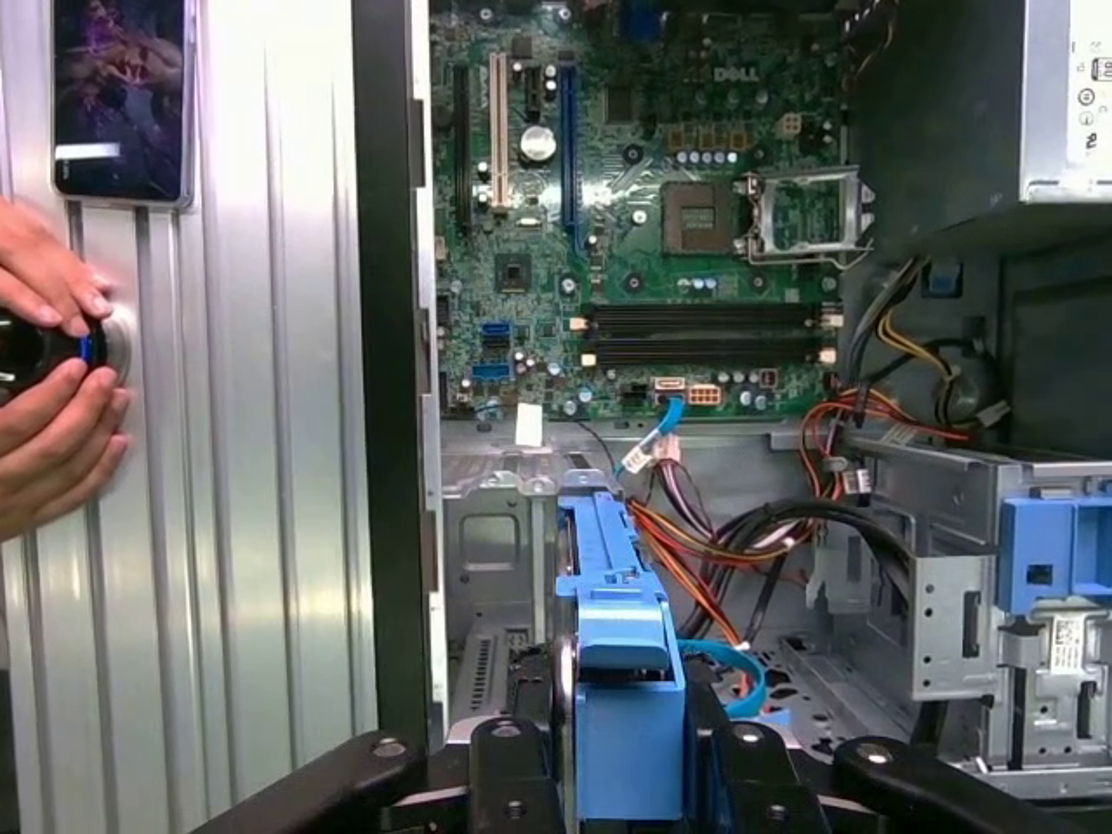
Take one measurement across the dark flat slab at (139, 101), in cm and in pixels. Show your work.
Actual size ≈ 7.5 cm
Edges: (54, 101), (185, 101)
Apparent size = 185 - 54 = 131 px
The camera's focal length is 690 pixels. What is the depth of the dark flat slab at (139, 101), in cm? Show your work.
Depth = focal length × actual size / apparent size = 690 × 7.5 / 131 = 39.5 cm
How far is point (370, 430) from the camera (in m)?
0.253
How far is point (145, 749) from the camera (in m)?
0.434
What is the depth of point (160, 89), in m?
0.395
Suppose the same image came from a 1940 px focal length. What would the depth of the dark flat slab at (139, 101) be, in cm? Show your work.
Depth = focal length × actual size / apparent size = 1940 × 7.5 / 131 = 111.1 cm
